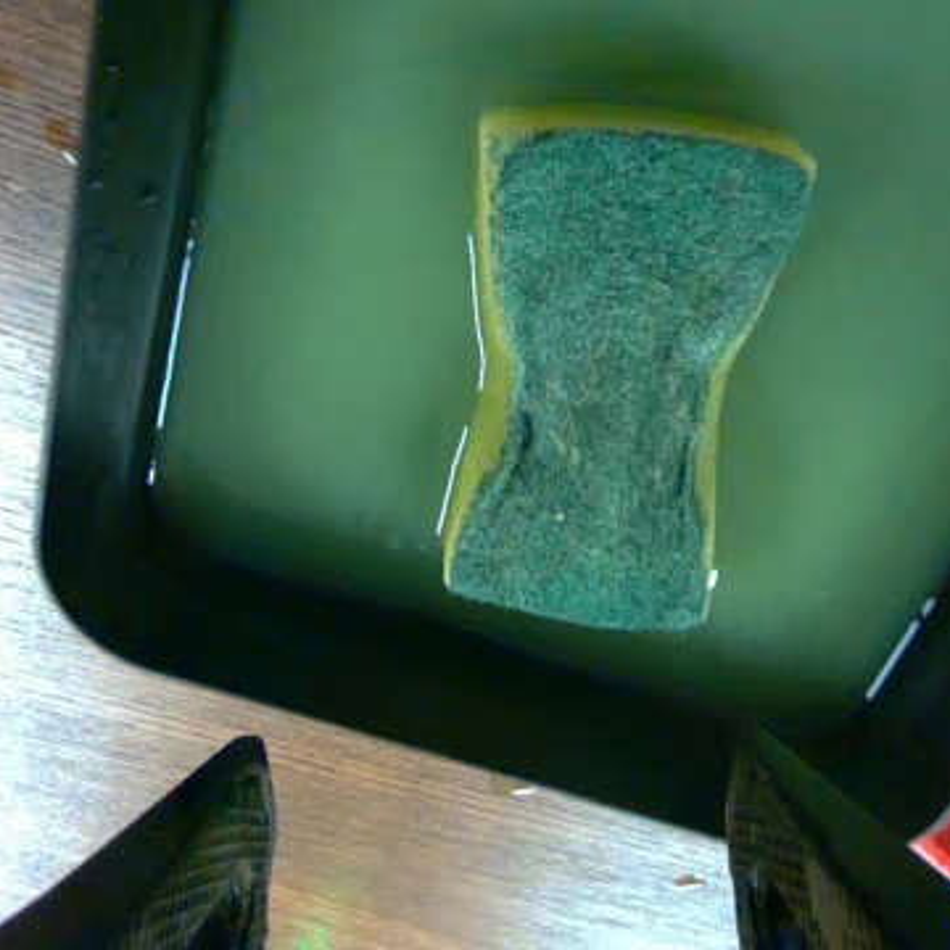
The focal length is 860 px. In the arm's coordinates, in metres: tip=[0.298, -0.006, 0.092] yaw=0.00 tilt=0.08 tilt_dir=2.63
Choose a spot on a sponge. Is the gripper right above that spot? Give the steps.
Sponge: pixel (642, 201)
Where the gripper would land: (530, 498)
Gap right in the image ~ 0.017 m
Gap up in the image ~ 0.054 m
Image right, in the arm's axes = (cos(yaw), sin(yaw)) = (cos(0.00), sin(0.00)) = (1.000, 0.000)
Image up, in the arm's axes = (-sin(yaw), cos(yaw)) = (0.000, 1.000)
Move = gap right * image right + gap up * image up = 0.017 * (1.000, 0.000) + 0.054 * (0.000, 1.000) = (0.017, 0.054) m
New position = tip + move = (0.298, -0.006) + (0.017, 0.054) = (0.315, 0.048) m
Distance to move = sqrt(0.017**2 + 0.054**2) = 0.057 m
Lined up (within 0.02 m)? 0.057 >= 0.02, so no
